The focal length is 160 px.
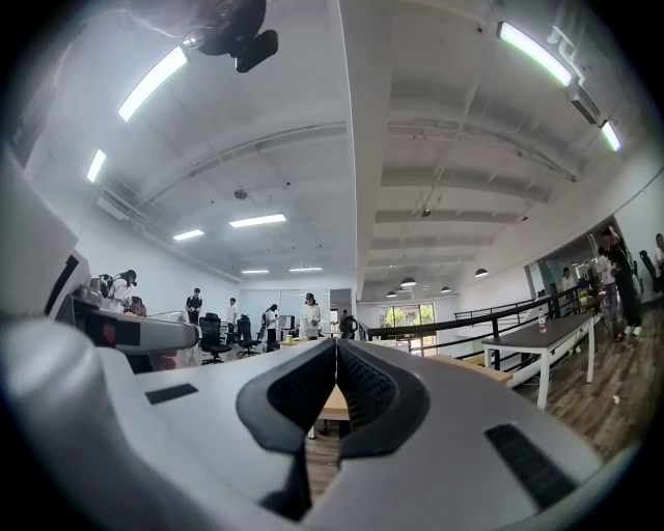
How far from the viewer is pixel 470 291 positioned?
20.003 ft

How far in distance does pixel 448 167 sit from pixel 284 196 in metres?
3.64

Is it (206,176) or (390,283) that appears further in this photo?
(390,283)

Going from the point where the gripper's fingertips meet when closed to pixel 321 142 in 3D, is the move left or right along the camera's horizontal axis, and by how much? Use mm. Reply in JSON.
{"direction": "left", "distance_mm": 232}

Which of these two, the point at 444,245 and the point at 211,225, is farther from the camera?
the point at 444,245

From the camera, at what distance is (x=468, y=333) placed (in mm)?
6102

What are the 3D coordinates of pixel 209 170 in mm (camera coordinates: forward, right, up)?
(2239, -2417, 1767)

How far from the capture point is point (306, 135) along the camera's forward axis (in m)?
1.89

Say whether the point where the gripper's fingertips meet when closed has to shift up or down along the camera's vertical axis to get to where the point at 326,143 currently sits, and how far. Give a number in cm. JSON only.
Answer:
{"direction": "up", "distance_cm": 203.9}

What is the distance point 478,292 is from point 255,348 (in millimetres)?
9268

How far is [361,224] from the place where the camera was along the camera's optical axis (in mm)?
1794

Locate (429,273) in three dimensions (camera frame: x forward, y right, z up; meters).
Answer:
(7.302, 4.787, -0.534)

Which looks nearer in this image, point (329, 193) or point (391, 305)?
point (329, 193)

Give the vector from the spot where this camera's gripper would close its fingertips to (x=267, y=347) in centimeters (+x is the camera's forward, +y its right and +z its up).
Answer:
(443.3, -225.0, -275.9)

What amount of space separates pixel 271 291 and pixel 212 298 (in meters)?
2.65

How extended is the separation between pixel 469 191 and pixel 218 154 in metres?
5.51

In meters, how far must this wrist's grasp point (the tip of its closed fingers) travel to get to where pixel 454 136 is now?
3.10

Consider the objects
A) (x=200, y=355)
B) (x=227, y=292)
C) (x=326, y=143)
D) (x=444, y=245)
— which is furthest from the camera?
(x=227, y=292)

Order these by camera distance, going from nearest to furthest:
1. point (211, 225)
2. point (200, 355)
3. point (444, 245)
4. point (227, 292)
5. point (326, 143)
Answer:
point (326, 143), point (200, 355), point (211, 225), point (444, 245), point (227, 292)

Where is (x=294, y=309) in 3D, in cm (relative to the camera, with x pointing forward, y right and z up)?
(619.9, -171.6, -193.7)

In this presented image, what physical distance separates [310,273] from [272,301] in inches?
82.23

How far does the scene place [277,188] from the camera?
313.7cm

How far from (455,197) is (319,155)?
3622mm

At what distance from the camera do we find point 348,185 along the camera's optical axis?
315.4 cm

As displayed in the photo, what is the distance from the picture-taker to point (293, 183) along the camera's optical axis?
9.953 ft

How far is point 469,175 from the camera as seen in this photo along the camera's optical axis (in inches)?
100.72

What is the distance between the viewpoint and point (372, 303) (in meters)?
7.32
